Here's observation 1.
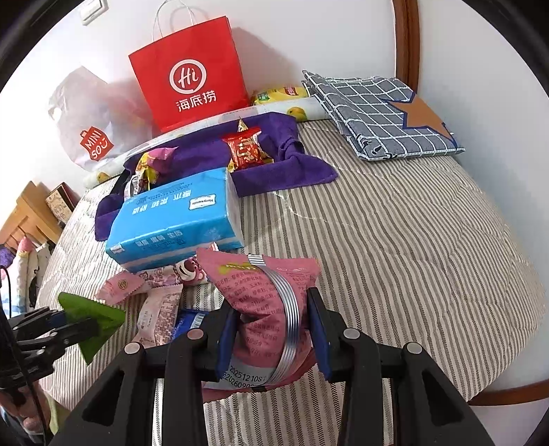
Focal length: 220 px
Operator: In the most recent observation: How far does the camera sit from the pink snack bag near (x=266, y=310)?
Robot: 9.0cm.
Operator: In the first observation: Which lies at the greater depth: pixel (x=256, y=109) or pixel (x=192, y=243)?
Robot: Pixel (x=256, y=109) lies farther out.
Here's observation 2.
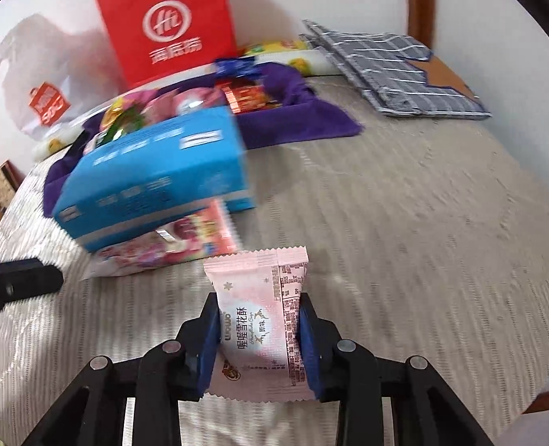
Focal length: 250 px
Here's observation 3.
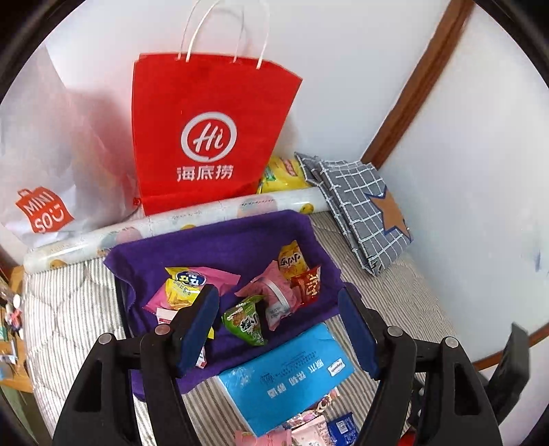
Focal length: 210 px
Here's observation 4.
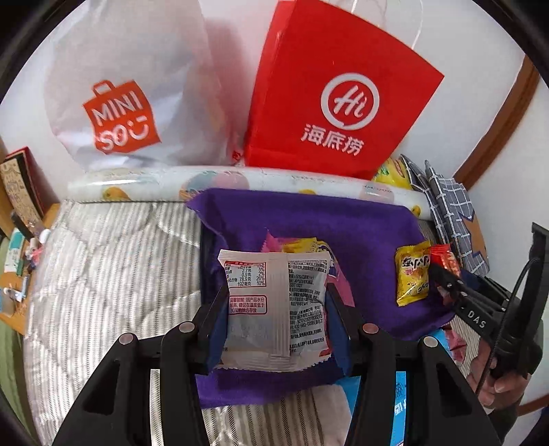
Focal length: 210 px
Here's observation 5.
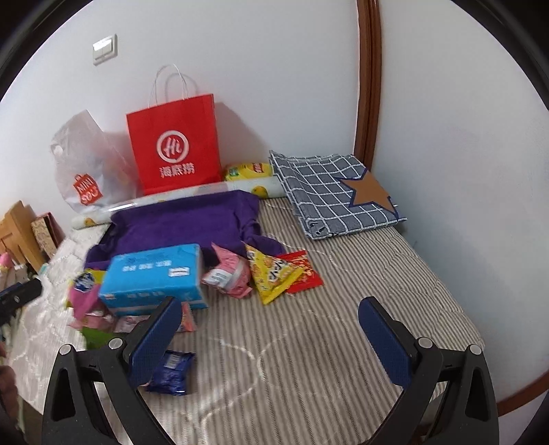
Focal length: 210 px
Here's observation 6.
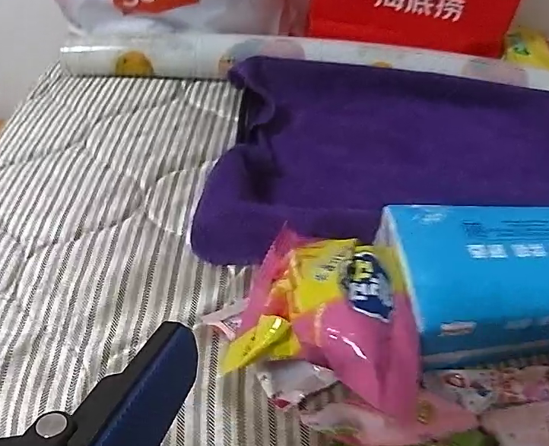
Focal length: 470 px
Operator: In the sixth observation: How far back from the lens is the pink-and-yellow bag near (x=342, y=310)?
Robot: Its depth is about 18.9cm.
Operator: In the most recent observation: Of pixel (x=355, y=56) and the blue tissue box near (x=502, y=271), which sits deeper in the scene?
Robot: Pixel (x=355, y=56) is further away.
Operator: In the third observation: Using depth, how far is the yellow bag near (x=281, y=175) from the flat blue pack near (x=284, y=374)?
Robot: That's roughly 38.9cm.
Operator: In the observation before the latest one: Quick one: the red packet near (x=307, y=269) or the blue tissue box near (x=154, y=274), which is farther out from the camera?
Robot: The red packet, I'd say.
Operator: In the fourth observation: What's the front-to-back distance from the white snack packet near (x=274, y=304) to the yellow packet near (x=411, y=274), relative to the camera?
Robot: by 13.9cm
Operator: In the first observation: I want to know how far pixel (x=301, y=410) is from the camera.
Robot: It's roughly 11.9cm from the lens.
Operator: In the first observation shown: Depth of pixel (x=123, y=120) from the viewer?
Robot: Pixel (x=123, y=120) sits about 38.0cm away.
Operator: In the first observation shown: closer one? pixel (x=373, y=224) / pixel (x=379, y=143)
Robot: Pixel (x=373, y=224) sits closer.
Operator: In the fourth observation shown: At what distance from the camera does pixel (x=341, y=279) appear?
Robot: Approximately 17.7cm.
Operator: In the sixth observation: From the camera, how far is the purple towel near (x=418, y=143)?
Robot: I'd say 40.0cm.
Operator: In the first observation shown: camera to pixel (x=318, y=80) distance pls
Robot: 37.4cm or so.
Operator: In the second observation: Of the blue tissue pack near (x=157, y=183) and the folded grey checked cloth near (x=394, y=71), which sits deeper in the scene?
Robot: I think the folded grey checked cloth.
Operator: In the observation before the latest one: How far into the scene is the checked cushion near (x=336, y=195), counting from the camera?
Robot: I'd estimate 47.9cm.
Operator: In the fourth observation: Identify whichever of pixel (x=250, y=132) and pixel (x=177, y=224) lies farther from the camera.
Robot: Pixel (x=250, y=132) is farther.
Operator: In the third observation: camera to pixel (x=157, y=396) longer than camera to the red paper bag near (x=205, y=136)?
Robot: No.
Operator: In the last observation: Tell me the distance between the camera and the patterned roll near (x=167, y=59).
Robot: Looks like 43.4cm.
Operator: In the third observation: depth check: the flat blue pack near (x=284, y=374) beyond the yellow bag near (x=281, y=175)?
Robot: No.
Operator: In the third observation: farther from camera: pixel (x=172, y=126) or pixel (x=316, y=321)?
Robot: Pixel (x=316, y=321).
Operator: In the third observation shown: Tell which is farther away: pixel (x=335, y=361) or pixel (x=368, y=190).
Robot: Pixel (x=368, y=190) is farther.
